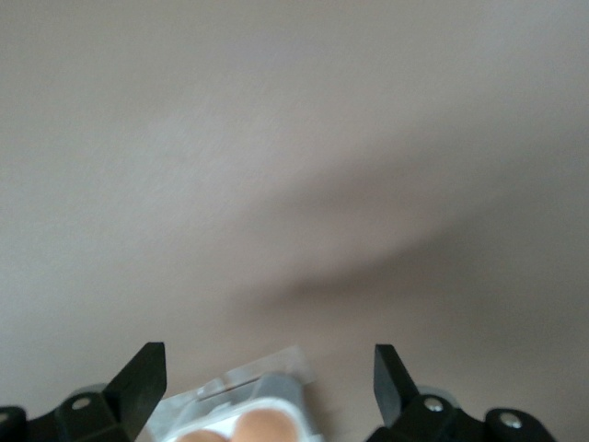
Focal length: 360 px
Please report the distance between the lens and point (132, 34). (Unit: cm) Around 22.1 cm.
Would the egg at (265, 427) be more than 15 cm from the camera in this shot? yes
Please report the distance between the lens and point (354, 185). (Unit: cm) Estimated at 22.9 cm.
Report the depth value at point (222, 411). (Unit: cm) 22.9 cm, roughly.
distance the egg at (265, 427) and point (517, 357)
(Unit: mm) It's about 175 mm.
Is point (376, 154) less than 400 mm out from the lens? yes
